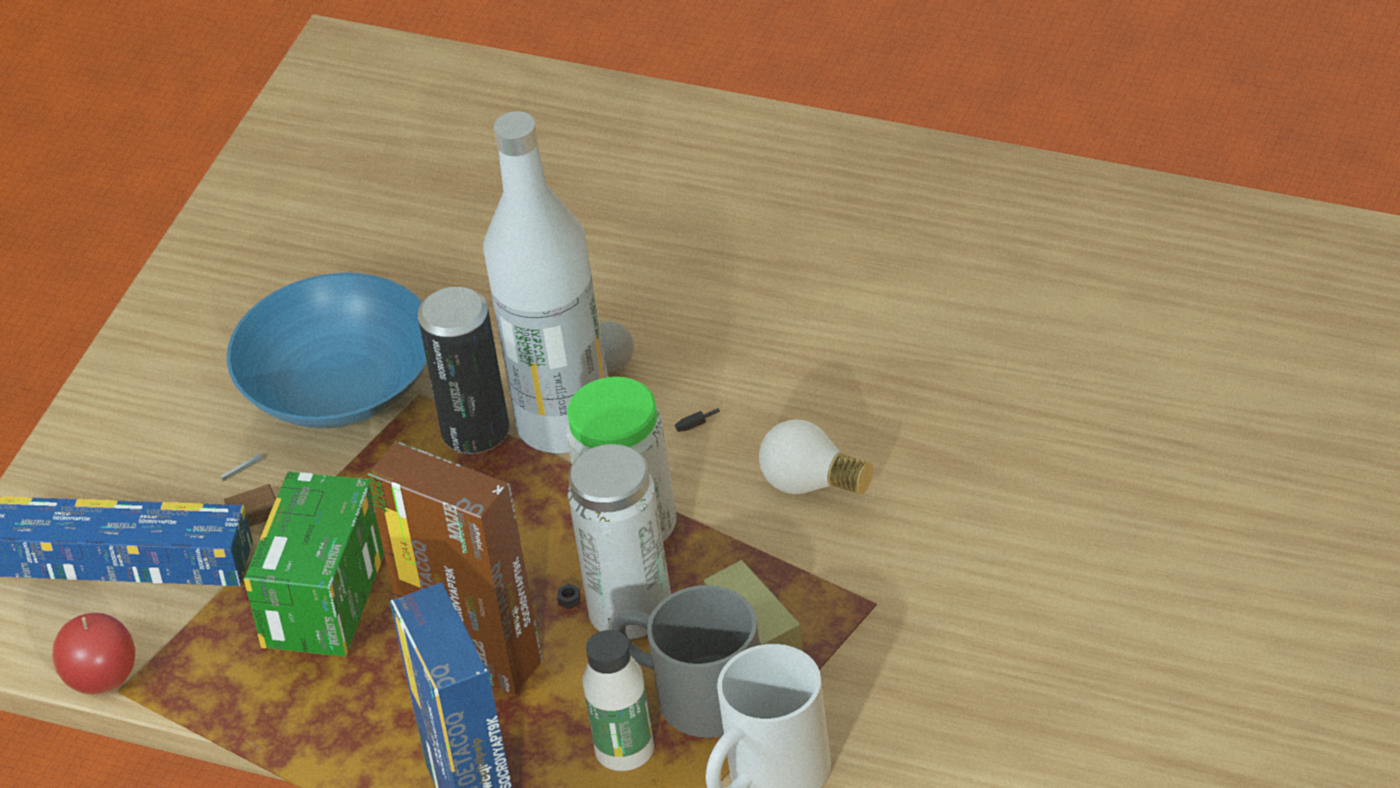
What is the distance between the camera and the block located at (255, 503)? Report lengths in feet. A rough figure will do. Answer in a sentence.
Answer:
I'd estimate 11 feet.
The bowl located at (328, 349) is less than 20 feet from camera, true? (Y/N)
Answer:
Y
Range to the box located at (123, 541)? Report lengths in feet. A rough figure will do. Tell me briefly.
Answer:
Maybe 11 feet.
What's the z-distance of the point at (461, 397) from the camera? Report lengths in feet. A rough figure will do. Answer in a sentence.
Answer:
It's roughly 11 feet from the lens.
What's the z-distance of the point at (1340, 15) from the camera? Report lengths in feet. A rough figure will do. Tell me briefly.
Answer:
About 16 feet from the camera.
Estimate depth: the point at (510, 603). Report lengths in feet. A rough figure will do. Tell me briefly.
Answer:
10 feet or so.
